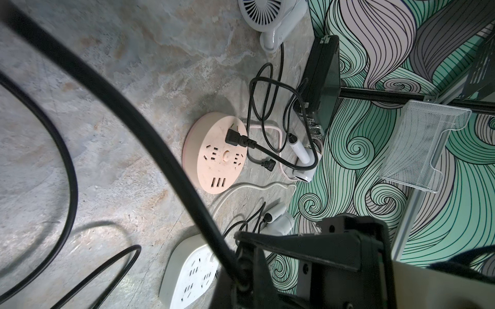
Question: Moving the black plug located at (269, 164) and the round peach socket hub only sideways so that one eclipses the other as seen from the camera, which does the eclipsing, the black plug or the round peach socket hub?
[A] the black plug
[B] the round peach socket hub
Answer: [B] the round peach socket hub

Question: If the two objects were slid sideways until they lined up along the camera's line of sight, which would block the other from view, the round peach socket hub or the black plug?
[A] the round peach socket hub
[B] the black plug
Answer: [A] the round peach socket hub

